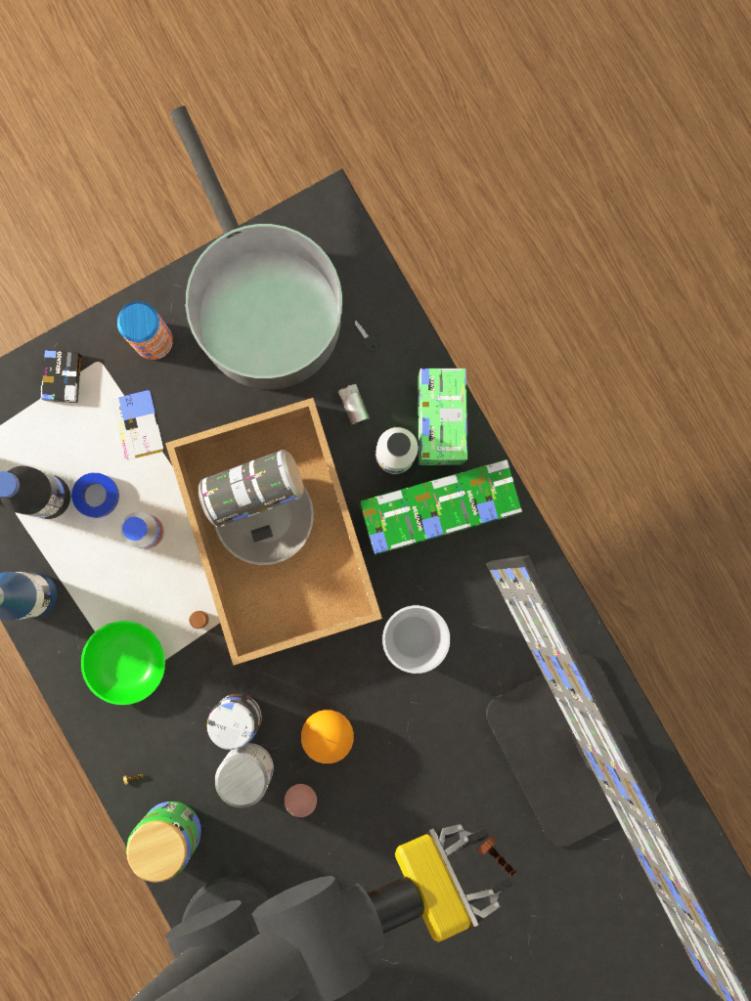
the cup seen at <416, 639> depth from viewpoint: 1.76m
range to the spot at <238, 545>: 1.75m
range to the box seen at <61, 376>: 1.76m
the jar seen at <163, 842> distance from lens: 1.60m
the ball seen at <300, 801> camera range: 1.71m
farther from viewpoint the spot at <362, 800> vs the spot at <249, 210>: The spot at <249, 210>
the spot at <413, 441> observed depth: 1.67m
